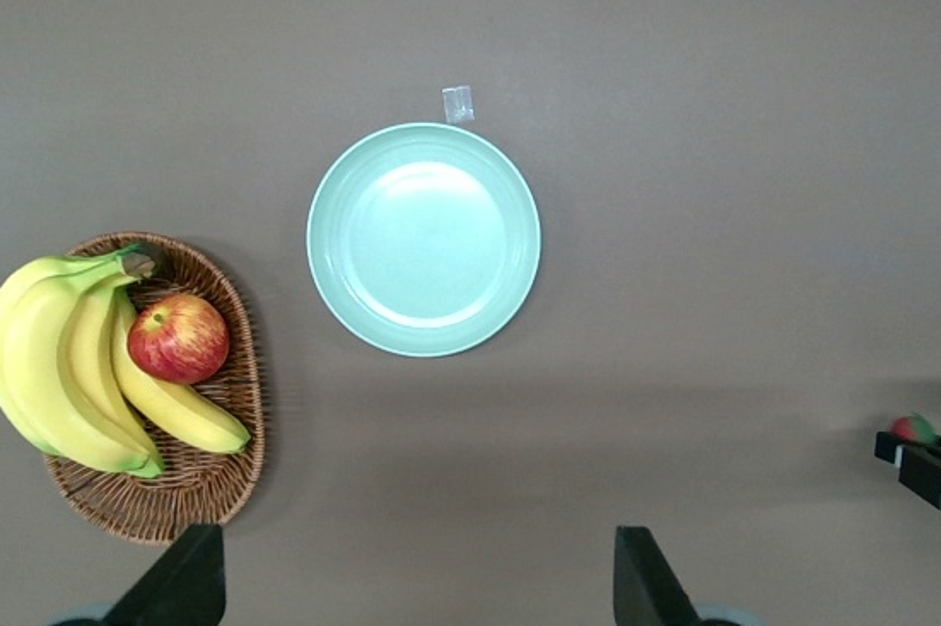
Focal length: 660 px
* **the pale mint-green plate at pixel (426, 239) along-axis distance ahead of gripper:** 41.8 centimetres.
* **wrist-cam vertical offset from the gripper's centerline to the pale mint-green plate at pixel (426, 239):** Up by 7.0 centimetres.
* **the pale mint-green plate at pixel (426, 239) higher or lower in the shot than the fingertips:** Higher.
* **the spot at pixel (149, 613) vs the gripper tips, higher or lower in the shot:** Lower.
